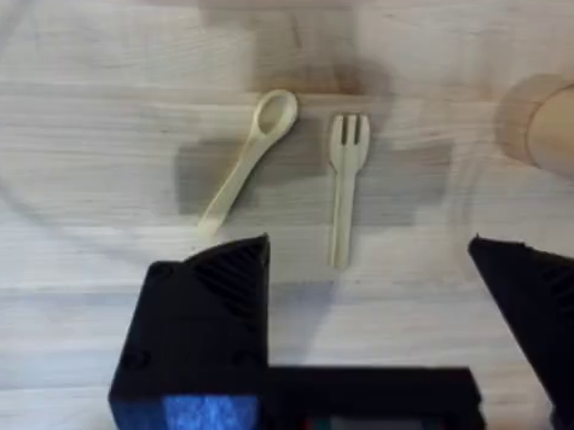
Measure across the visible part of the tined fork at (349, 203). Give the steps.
Physical size ≈ 10.4 cm
Opposite edges: (349, 112), (349, 255)
Apparent size = 255 − 112 = 143 px
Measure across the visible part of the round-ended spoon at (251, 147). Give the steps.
Physical size ≈ 10.7 cm
Opposite edges: (198, 224), (291, 91)
Apparent size = √((291 − 198)² + (224 − 91)²) = 162 px
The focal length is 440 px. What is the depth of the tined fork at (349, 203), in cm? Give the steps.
Distance from the camera = focal length × physical size / apparent size = 440 × 10.4 / 143 = 32.0 cm
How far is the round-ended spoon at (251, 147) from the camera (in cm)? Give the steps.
Distance from the camera = focal length × physical size / apparent size = 440 × 10.7 / 162 = 29.1 cm
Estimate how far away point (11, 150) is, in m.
0.269
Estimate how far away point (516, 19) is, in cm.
27.6
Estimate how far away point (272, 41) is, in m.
0.264
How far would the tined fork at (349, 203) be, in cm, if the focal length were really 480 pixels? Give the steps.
Distance from the camera = focal length × physical size / apparent size = 480 × 10.4 / 143 = 34.9 cm
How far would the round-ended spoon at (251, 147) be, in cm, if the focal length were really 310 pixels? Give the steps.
Distance from the camera = focal length × physical size / apparent size = 310 × 10.7 / 162 = 20.5 cm
